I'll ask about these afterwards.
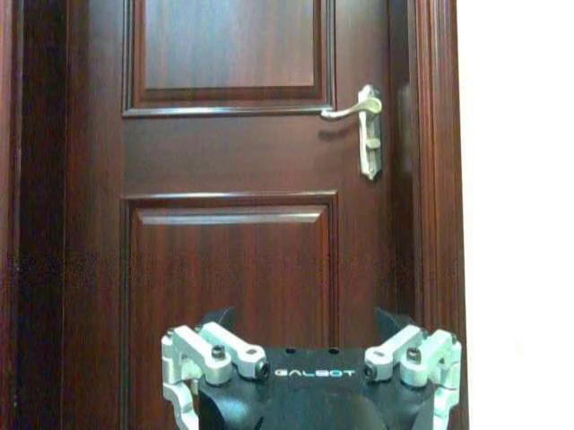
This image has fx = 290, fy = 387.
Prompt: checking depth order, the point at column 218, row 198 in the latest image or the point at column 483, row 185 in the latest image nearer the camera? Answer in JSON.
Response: {"answer": "point at column 483, row 185 in the latest image"}

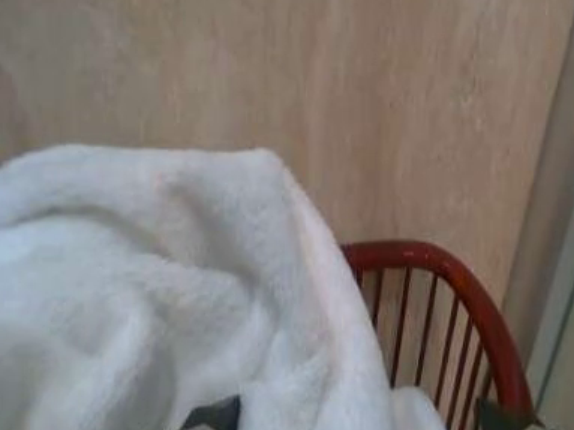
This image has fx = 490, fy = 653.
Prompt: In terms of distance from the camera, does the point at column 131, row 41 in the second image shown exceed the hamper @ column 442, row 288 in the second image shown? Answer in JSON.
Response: {"answer": false}

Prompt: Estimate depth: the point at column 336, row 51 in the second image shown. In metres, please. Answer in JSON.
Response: {"answer_m": 0.303}

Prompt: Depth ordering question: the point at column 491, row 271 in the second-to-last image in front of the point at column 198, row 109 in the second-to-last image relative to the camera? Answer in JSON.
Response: {"answer": true}

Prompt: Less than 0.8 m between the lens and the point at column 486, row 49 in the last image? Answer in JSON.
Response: {"answer": true}

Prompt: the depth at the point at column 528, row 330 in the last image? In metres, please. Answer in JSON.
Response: {"answer_m": 0.388}

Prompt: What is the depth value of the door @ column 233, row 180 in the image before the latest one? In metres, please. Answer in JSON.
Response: {"answer_m": 0.611}

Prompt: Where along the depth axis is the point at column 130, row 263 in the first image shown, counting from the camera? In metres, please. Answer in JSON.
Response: {"answer_m": 0.606}

